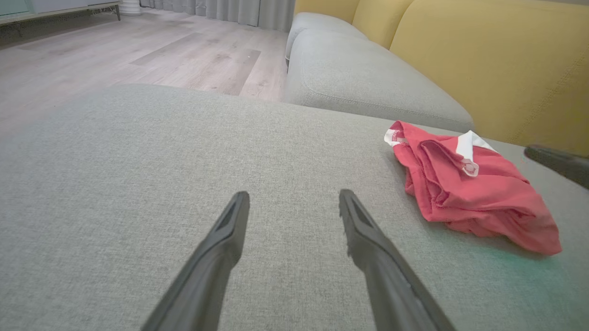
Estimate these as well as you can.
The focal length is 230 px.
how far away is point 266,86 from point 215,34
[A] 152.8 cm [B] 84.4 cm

A

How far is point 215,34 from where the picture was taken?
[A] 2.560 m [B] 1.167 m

A

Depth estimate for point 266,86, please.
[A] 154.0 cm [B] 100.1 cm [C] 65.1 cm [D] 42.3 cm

A

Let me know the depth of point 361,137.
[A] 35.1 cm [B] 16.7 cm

A

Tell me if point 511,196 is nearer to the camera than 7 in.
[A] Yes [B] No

B

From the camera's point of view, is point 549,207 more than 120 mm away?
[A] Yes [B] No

A

